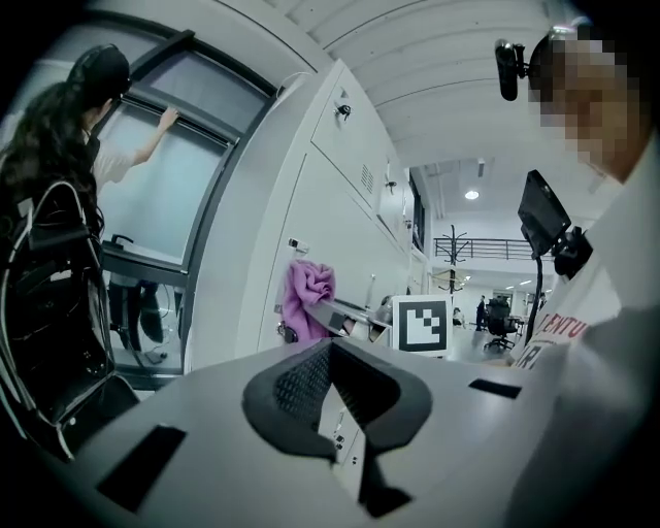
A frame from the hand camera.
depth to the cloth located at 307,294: 19.0cm
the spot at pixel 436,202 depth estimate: 540.1cm
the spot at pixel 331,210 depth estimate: 29.1cm
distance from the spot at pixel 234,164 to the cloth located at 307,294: 95.4cm
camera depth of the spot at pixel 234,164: 71.5cm
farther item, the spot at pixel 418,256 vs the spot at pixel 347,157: The spot at pixel 418,256
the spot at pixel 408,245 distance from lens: 87.3cm
